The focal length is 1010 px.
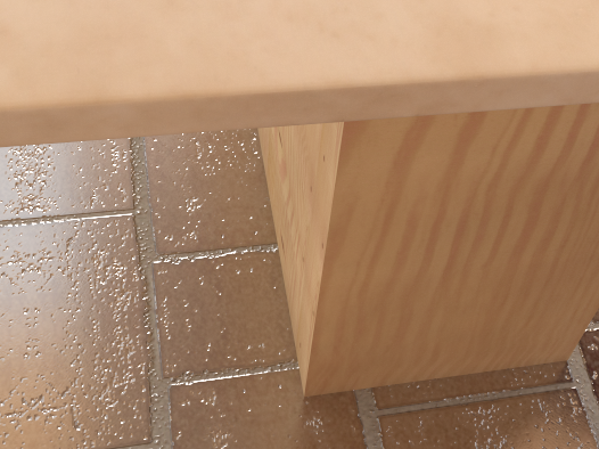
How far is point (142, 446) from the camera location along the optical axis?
1858mm

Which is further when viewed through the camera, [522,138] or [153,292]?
[153,292]

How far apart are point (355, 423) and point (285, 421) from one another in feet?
0.43

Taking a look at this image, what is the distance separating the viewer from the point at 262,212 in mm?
2164

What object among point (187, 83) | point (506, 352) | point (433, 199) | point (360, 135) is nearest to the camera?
point (187, 83)

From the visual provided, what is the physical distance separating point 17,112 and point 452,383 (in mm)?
1433

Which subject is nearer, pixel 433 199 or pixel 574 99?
pixel 574 99

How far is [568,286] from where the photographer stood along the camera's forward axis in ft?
5.70

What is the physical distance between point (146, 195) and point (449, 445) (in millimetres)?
817

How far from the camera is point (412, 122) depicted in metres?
1.29

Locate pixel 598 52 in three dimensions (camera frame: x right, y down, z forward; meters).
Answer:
(0.22, -0.13, 0.72)

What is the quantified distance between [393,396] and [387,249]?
496 mm

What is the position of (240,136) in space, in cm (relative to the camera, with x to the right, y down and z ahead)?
(-13, -20, 228)

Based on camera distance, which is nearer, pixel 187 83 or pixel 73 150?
pixel 187 83

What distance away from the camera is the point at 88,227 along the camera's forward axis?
2.12m

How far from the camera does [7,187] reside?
2.16 m

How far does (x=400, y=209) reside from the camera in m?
1.45

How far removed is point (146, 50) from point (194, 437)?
4.21ft

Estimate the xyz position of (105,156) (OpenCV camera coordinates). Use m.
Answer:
(-0.42, -0.15, 2.22)

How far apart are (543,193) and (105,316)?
0.93m

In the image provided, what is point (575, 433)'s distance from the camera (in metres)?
1.91

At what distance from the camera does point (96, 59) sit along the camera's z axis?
2.26 feet

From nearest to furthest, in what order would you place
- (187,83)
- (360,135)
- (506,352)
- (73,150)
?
(187,83), (360,135), (506,352), (73,150)
